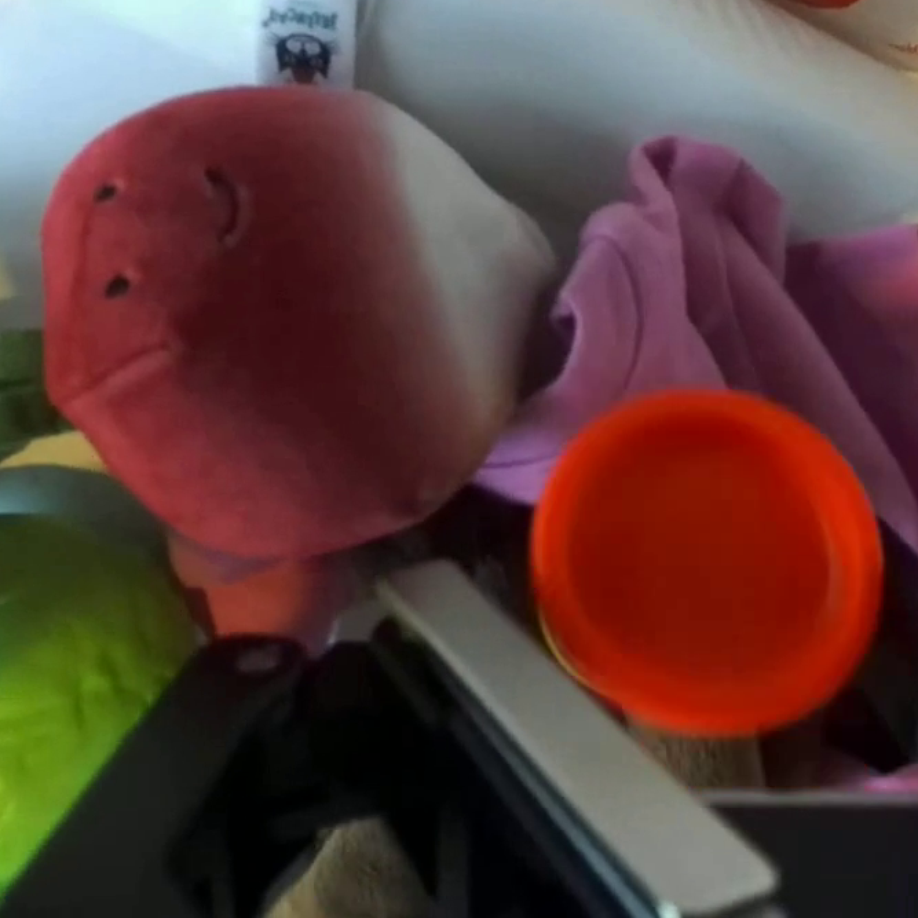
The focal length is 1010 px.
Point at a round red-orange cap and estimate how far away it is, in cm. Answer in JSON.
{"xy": [703, 541], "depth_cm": 12.9}
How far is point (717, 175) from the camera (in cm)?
15.7
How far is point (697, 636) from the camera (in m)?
0.127
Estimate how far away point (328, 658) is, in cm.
12.1
